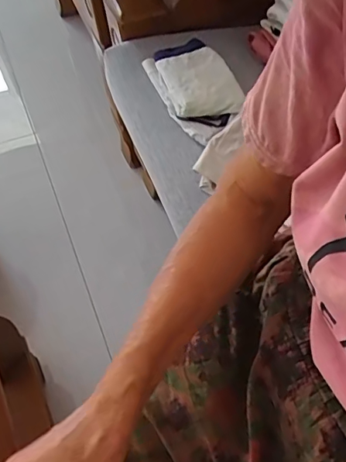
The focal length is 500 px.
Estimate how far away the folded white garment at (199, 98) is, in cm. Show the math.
Endpoints: (164, 48), (220, 130)
Physical size ≈ 13.1 cm
Apparent size = √((220 - 164)² + (130 - 48)²) = 99 px
Distance = focal length × physical size / apparent size = 500 × 13.1 / 99 = 66.2 cm
